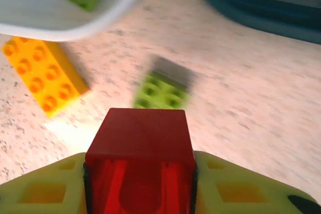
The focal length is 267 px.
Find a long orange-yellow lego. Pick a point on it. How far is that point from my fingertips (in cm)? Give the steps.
Where the fingertips would meet: at (141, 167), depth ~ 9.3 cm
Long orange-yellow lego: at (45, 74), depth ~ 18.7 cm
Forward = object depth - fingertip depth = 18.7 - 9.3 = 9.4 cm
Right of the fingertips ~ -6.6 cm
Down from the fingertips ~ -3.1 cm
Total distance = sqrt(forward**2 + right**2 + down**2) = sqrt(9.4**2 + (-6.6)**2 + (-3.1)**2) = 11.9 cm
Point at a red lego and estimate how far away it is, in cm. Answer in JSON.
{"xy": [140, 153], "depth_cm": 7.8}
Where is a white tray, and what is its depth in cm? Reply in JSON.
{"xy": [0, 5], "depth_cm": 20.8}
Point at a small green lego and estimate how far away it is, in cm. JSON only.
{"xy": [162, 91], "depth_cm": 17.2}
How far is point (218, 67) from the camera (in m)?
0.181
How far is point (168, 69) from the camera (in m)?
0.189
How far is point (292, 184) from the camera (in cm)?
18.1
